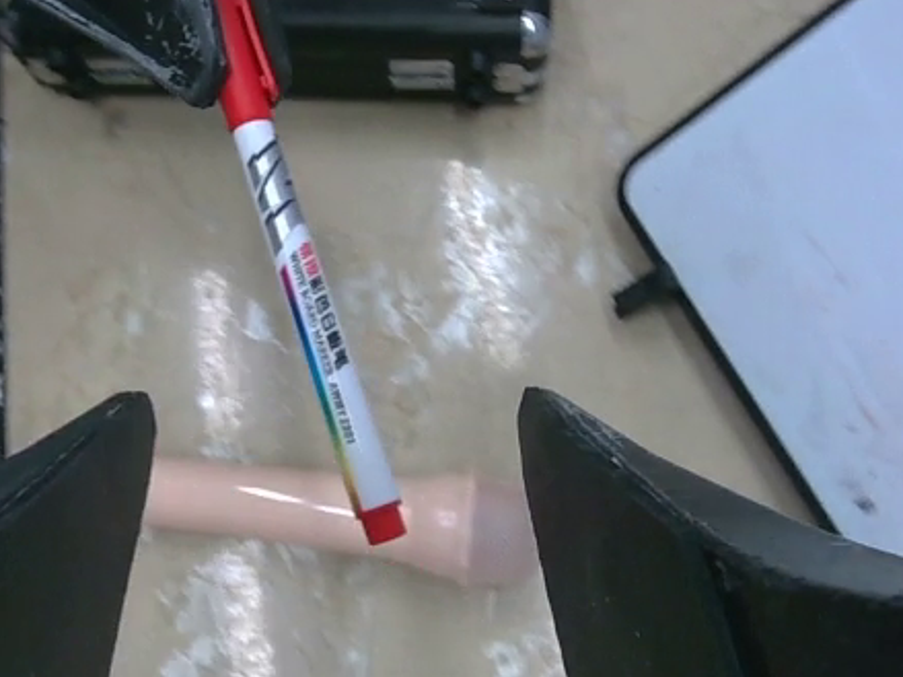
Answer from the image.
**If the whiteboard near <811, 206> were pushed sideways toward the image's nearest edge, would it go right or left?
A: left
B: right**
B

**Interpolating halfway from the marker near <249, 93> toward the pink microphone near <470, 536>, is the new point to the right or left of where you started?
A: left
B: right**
B

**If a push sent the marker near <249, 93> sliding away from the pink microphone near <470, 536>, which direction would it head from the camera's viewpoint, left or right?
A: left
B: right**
A

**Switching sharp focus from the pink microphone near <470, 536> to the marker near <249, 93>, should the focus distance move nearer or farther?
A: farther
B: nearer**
B

